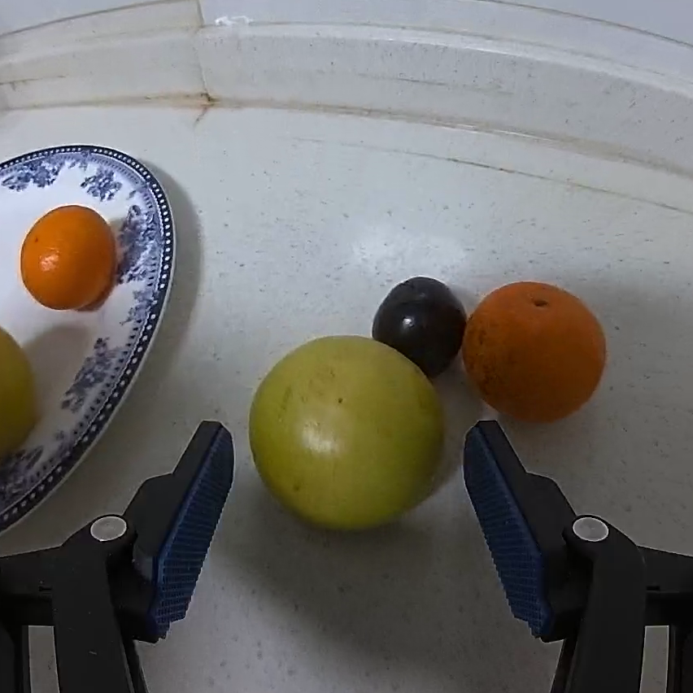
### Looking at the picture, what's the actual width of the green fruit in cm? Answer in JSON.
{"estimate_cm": 4.5}

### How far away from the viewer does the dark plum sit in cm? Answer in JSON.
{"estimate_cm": 14.0}

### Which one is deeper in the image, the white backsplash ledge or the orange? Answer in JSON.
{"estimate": "white backsplash ledge"}

